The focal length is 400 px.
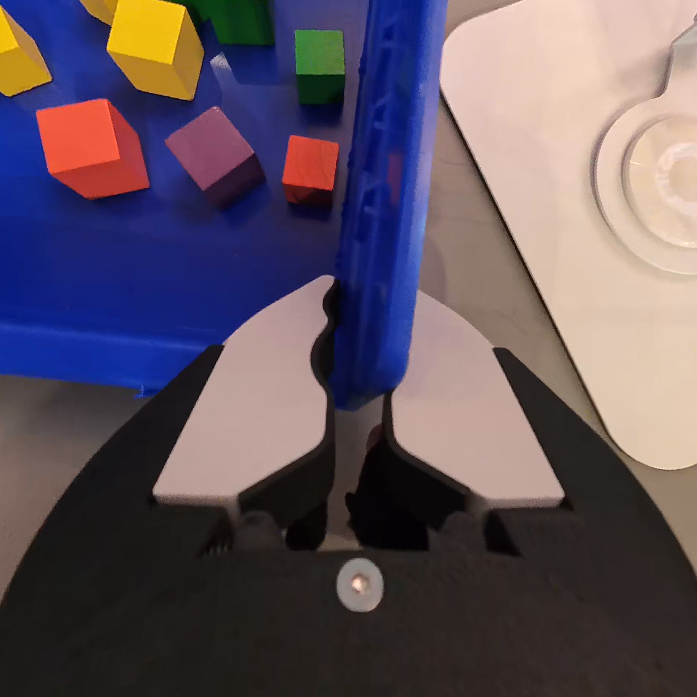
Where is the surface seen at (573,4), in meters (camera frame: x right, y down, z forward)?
(0.111, -0.171, 0.174)

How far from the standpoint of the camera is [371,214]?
102 millimetres

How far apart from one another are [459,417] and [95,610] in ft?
0.200

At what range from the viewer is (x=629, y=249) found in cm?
17.3

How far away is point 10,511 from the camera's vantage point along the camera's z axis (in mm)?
169

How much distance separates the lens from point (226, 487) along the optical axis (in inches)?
2.67

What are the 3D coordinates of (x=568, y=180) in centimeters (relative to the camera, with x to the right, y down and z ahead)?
(10.3, -8.0, 17.5)

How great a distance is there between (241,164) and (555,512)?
146mm

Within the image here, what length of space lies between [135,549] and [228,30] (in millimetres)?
195

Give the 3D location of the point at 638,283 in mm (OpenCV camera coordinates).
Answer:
(133, -32, 176)

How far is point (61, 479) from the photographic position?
0.170 m

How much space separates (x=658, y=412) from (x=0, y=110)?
31.4 cm

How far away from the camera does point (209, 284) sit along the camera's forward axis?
0.170 m

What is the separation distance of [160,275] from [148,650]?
148 mm

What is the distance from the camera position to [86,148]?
0.464 ft

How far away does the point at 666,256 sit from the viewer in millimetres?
172

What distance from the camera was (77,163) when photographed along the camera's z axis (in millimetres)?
141
